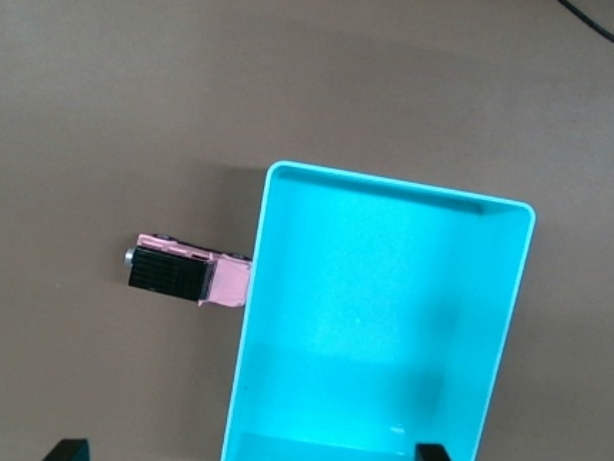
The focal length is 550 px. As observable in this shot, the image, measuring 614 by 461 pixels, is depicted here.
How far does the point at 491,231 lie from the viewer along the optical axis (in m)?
0.561

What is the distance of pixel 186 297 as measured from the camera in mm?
538

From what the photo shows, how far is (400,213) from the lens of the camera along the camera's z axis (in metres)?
0.591

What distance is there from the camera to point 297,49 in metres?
0.561

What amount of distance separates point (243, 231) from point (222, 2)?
230mm

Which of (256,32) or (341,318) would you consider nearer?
(256,32)

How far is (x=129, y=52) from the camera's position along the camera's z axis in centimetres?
55.1

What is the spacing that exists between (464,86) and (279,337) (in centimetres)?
32.9

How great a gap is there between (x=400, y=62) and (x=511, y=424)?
0.425 m

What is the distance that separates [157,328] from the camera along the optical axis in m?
0.594

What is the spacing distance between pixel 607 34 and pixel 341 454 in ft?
1.722

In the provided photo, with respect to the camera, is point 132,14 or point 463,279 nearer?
point 132,14

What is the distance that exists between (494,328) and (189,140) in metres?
0.354

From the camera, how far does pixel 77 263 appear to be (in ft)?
1.897

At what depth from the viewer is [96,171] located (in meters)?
0.566

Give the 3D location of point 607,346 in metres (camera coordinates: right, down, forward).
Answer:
(0.341, 0.132, 0.627)

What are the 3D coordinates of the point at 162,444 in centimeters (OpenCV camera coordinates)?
(-16.5, 24.4, 61.3)

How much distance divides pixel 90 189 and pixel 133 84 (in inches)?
4.55

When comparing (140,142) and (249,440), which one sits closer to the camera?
(140,142)

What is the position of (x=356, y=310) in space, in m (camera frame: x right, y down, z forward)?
(0.053, 0.088, 0.603)

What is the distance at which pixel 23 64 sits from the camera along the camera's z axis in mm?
546
